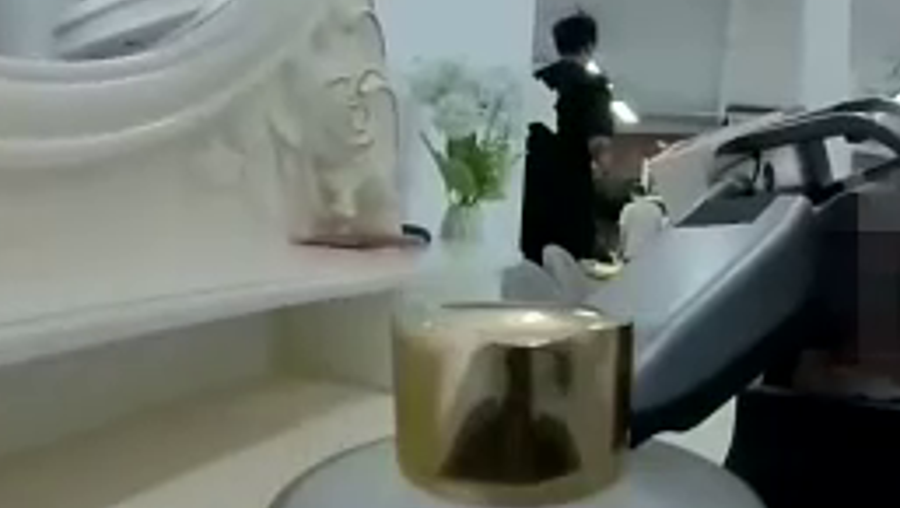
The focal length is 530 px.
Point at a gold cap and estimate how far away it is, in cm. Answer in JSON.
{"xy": [506, 394], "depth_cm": 7.8}
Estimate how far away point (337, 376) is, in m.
0.348
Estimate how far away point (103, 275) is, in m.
0.235
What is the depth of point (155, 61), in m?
0.235
